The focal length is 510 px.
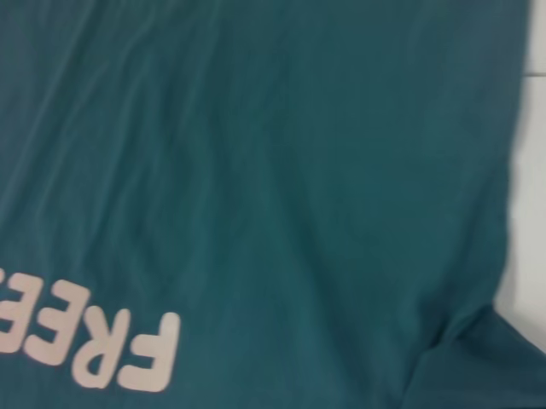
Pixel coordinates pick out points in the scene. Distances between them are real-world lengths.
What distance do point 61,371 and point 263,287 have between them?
0.464 ft

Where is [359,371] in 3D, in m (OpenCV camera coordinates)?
(0.043, 0.087, 0.273)

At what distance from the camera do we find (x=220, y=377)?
0.297m

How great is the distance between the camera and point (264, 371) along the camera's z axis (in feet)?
0.952

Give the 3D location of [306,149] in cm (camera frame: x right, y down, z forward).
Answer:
(1.9, -3.8, 34.3)

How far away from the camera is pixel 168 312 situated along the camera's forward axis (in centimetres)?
32.6

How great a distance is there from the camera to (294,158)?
34.3cm

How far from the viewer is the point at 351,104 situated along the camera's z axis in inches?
13.71

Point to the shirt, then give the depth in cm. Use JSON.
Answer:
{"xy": [256, 170], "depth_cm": 34.8}

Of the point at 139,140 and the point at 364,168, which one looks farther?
the point at 139,140

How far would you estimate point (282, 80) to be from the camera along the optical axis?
37.4 centimetres

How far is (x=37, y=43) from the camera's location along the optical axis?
1.559ft

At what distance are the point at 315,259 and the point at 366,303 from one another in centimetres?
4.1

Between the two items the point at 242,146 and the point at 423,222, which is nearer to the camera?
the point at 423,222

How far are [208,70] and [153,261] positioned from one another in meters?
0.155

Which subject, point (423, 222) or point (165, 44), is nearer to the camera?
point (423, 222)

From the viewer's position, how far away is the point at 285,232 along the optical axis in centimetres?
32.2

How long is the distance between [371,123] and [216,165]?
0.359 ft
